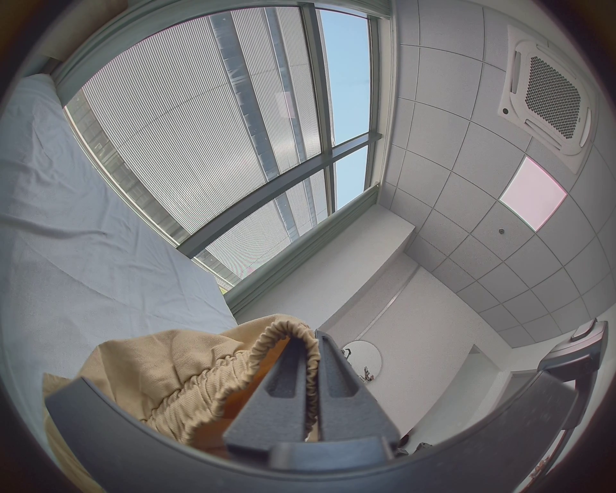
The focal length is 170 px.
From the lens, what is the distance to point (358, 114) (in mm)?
1587

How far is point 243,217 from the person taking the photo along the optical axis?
132.6 centimetres

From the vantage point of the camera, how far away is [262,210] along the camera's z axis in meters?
1.497

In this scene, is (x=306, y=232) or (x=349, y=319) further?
(x=349, y=319)

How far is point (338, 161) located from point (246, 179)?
1.108m

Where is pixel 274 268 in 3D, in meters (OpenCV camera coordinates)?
(-0.376, 0.243, 1.867)

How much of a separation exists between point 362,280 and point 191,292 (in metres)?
1.830

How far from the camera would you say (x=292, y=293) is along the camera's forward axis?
6.735 ft

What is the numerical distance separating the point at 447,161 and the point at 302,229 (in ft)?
6.207

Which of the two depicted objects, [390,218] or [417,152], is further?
[390,218]

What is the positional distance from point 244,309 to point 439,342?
9.684 feet

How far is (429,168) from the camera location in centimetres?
158.9

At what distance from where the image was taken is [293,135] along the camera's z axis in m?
1.301

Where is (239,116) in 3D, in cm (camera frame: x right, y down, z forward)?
(-46.9, -90.7, 92.0)

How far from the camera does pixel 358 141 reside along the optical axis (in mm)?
1756

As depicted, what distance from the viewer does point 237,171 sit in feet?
3.895

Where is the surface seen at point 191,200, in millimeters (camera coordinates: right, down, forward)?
(-861, -346, 1059)

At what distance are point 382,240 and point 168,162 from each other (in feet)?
8.303

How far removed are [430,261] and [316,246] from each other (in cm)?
201.2

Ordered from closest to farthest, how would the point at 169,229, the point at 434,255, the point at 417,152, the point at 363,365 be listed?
the point at 169,229, the point at 417,152, the point at 363,365, the point at 434,255

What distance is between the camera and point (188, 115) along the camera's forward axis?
0.702 meters

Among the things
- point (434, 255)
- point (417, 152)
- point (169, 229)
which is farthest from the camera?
point (434, 255)
